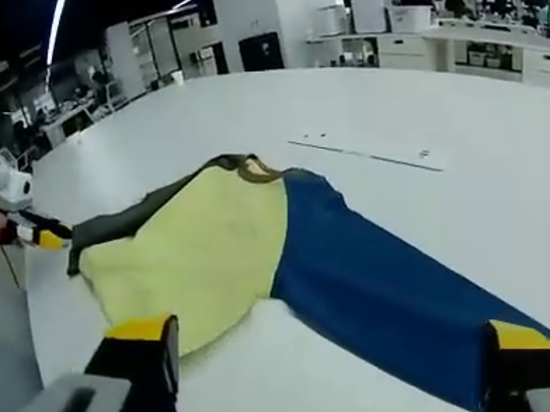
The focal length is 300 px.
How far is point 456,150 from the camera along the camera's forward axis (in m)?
0.39

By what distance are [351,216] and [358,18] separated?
2.34 m

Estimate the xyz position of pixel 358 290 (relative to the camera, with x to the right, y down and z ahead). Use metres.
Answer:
(0.071, 0.076, 0.245)

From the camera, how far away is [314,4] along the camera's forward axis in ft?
8.56

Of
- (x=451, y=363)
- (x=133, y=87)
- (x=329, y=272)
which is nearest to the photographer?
(x=451, y=363)

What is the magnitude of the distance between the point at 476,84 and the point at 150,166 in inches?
33.45

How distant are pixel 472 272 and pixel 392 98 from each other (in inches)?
20.34

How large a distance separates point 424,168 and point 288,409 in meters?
0.34

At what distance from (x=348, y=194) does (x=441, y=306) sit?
19.7 centimetres

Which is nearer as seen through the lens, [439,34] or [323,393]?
[323,393]

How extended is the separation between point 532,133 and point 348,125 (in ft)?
1.17

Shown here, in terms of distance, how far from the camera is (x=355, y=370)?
189 mm

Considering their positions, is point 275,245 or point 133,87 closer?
point 275,245

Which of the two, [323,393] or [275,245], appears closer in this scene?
[323,393]

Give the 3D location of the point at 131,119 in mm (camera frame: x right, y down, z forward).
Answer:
(-670, -372, 1199)

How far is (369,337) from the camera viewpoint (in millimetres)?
208

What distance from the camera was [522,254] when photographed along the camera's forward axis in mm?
210

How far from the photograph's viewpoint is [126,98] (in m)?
4.43

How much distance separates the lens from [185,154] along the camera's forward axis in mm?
625

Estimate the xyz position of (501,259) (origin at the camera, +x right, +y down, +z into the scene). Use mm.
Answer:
(209, 56, 216)

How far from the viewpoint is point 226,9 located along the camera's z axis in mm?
2736

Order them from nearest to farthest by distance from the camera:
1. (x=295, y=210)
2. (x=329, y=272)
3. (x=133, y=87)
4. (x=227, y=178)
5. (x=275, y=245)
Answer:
(x=329, y=272) < (x=275, y=245) < (x=295, y=210) < (x=227, y=178) < (x=133, y=87)

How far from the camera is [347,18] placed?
217.7 cm
